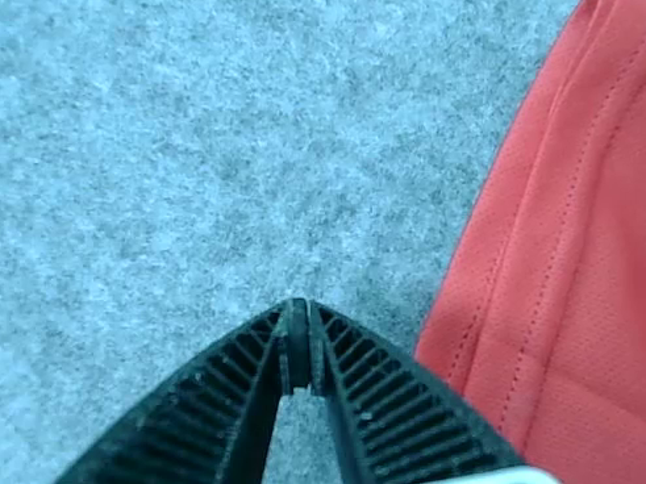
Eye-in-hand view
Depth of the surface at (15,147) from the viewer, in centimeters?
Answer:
15.1 cm
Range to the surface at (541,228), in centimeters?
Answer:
13.6 cm
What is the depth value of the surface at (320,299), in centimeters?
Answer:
14.7 cm
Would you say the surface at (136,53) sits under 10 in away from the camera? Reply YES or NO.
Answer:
YES
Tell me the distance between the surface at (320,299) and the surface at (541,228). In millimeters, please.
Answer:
54 mm
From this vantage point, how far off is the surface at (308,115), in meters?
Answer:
0.151 m
